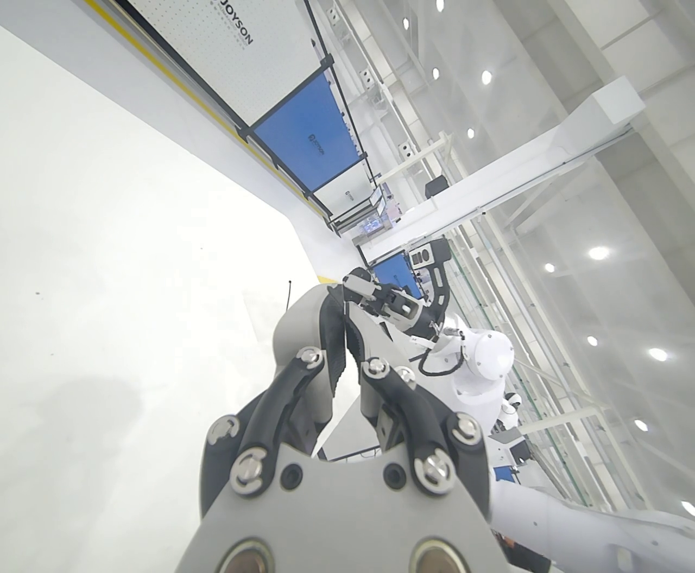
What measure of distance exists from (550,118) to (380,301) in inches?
142.03

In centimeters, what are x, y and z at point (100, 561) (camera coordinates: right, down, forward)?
(-15.7, 17.6, 15.7)

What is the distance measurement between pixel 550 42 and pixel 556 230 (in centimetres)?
196.2

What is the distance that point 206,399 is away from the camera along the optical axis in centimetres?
26.9

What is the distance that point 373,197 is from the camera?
9.342ft

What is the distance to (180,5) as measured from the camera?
112.9 centimetres

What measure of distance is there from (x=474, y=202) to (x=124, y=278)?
3.09 meters

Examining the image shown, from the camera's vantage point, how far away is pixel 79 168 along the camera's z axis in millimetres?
241

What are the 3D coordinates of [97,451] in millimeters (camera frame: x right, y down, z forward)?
(-178, 116, 177)

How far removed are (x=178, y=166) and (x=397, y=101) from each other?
193.77 inches

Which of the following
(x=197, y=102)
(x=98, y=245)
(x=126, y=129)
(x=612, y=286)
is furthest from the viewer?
(x=612, y=286)

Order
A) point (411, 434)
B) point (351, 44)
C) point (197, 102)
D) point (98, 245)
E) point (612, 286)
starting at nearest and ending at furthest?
point (411, 434) → point (98, 245) → point (197, 102) → point (612, 286) → point (351, 44)

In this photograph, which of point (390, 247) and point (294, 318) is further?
point (390, 247)

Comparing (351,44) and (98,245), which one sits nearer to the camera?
(98,245)

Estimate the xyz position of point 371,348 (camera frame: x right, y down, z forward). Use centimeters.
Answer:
(1.3, 2.3, 9.8)

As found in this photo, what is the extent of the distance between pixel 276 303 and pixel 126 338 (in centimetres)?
26.8

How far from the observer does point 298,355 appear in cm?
9.3

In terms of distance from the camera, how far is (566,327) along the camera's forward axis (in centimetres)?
351.7

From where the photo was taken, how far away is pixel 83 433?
17.3cm

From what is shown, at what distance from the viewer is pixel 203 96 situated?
1494 millimetres

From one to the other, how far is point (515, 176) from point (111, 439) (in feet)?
10.70

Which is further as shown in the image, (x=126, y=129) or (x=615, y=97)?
(x=615, y=97)

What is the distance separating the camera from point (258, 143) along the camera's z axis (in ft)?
5.91
